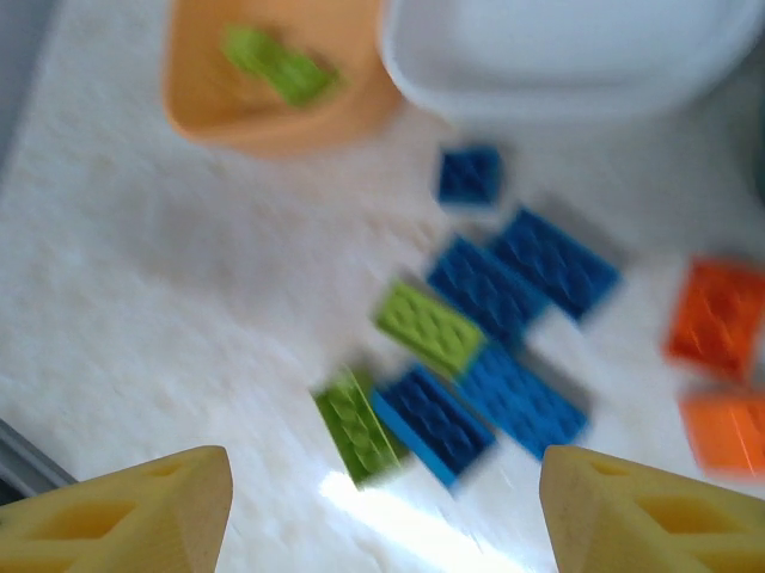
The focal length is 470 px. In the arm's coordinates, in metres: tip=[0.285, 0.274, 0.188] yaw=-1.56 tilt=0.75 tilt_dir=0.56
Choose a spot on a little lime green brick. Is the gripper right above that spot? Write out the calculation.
Little lime green brick: at (434, 331)
Where the gripper would land: (523, 410)
Error right in the picture ~ -0.049 m
Error up in the picture ~ 0.043 m
Picture right, in the arm's axes = (cos(yaw), sin(yaw)) = (cos(-1.56), sin(-1.56)) = (0.011, -1.000)
Picture up, in the arm's axes = (-sin(yaw), cos(yaw)) = (1.000, 0.011)
Move = error right * picture right + error up * picture up = -0.049 * (0.011, -1.000) + 0.043 * (1.000, 0.011) = (0.042, 0.049) m
Goal = tip + move = (0.285, 0.274) + (0.042, 0.049) = (0.327, 0.323) m
Distance to move = sqrt(0.042**2 + 0.049**2) = 0.065 m
Lined up (within 0.02 m)? 0.065 >= 0.02, so no
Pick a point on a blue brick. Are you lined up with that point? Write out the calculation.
Blue brick: at (418, 411)
Where the gripper would land: (523, 410)
Error right in the picture ~ -0.054 m
Error up in the picture ~ -0.001 m
Picture right, in the arm's axes = (cos(yaw), sin(yaw)) = (cos(-1.56), sin(-1.56)) = (0.011, -1.000)
Picture up, in the arm's axes = (-sin(yaw), cos(yaw)) = (1.000, 0.011)
Move = error right * picture right + error up * picture up = -0.054 * (0.011, -1.000) + (-0.001) * (1.000, 0.011) = (-0.002, 0.054) m
Goal = tip + move = (0.285, 0.274) + (-0.002, 0.054) = (0.283, 0.328) m
Distance to move = sqrt((-0.002)**2 + 0.054**2) = 0.054 m
Lined up (within 0.02 m)? 0.054 >= 0.02, so no
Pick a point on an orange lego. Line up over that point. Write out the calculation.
Orange lego: at (715, 328)
Where the gripper would land: (523, 410)
Error right in the picture ~ 0.083 m
Error up in the picture ~ 0.037 m
Picture right, in the arm's axes = (cos(yaw), sin(yaw)) = (cos(-1.56), sin(-1.56)) = (0.011, -1.000)
Picture up, in the arm's axes = (-sin(yaw), cos(yaw)) = (1.000, 0.011)
Move = error right * picture right + error up * picture up = 0.083 * (0.011, -1.000) + 0.037 * (1.000, 0.011) = (0.038, -0.083) m
Goal = tip + move = (0.285, 0.274) + (0.038, -0.083) = (0.323, 0.191) m
Distance to move = sqrt(0.038**2 + (-0.083)**2) = 0.091 m
Lined up already (within 0.02 m)? 0.091 >= 0.02, so no
